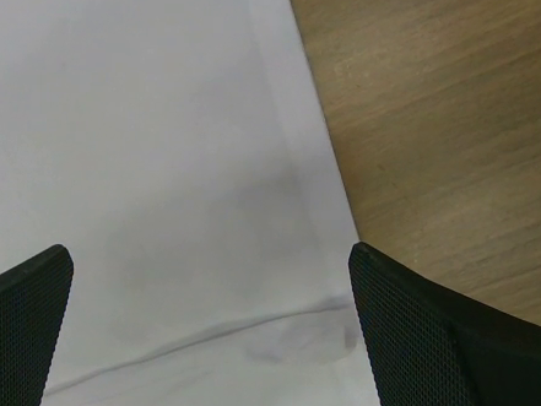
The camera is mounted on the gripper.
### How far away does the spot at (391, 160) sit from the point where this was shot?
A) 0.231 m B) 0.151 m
A)

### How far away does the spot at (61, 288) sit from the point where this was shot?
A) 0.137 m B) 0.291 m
A)

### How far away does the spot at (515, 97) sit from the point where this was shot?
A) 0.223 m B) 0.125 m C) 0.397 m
A)

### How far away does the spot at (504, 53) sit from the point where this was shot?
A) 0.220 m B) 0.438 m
A)

